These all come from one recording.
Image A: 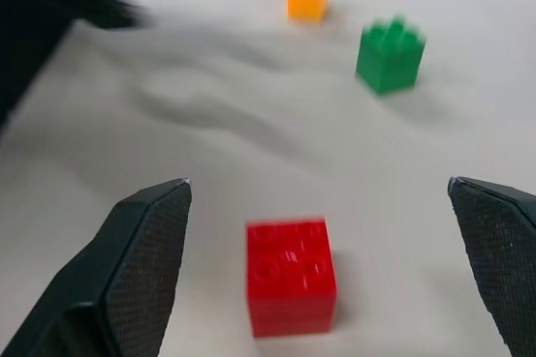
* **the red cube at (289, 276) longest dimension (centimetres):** 4.7
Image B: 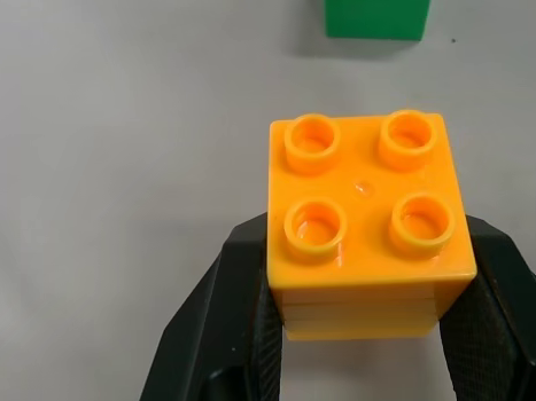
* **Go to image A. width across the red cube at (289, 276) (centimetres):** 3.1
